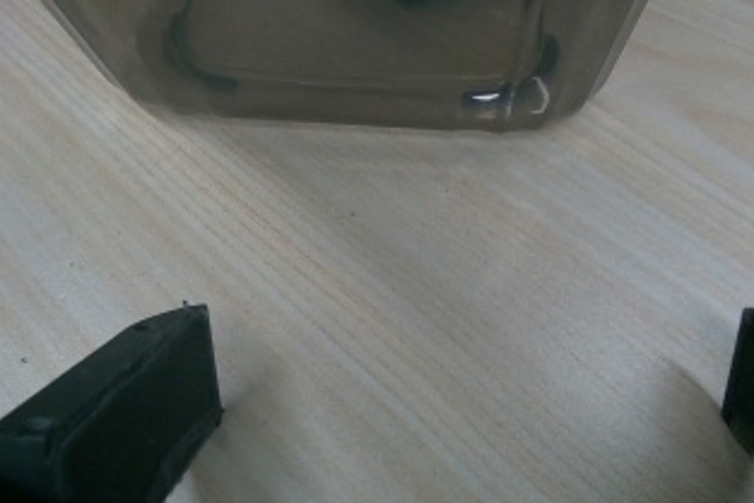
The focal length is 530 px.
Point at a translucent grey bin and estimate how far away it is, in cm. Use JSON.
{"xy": [490, 66], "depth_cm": 13.7}
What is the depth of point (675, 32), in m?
0.14
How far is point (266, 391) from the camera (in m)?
0.10
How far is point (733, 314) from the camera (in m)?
0.11
